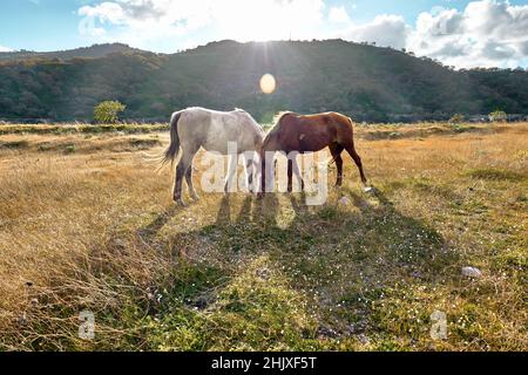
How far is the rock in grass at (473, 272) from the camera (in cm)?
541.8
